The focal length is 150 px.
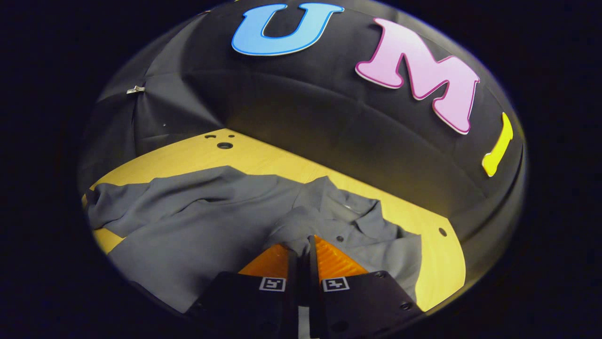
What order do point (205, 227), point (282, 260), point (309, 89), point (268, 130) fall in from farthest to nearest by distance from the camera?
point (268, 130)
point (309, 89)
point (205, 227)
point (282, 260)

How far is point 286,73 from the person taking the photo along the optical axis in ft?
1.024

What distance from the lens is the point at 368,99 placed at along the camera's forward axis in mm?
298

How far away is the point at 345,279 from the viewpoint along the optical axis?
0.061 metres

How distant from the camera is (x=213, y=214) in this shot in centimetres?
19.5

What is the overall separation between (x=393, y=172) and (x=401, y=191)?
0.328ft

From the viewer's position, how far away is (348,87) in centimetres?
29.6

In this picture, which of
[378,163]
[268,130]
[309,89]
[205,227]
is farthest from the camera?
[268,130]

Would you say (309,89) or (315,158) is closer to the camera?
(309,89)

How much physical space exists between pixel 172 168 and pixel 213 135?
0.245 meters

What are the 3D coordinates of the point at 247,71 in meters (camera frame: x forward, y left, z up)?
(0.323, 0.159, 0.336)

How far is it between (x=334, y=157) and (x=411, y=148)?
9.26 inches

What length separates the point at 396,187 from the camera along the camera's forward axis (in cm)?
42.9

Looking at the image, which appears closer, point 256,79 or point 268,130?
point 256,79

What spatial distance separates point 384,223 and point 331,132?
29.5 centimetres

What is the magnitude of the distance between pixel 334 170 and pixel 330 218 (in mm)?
235

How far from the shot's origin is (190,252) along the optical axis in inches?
4.62

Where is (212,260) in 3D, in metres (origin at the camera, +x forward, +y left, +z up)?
(0.125, 0.104, -0.116)

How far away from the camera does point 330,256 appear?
95mm

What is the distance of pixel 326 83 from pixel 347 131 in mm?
155

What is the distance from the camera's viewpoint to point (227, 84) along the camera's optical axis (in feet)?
1.180

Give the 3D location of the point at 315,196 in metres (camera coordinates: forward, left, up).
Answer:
(0.303, -0.029, -0.053)

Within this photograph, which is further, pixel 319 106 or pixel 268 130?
pixel 268 130
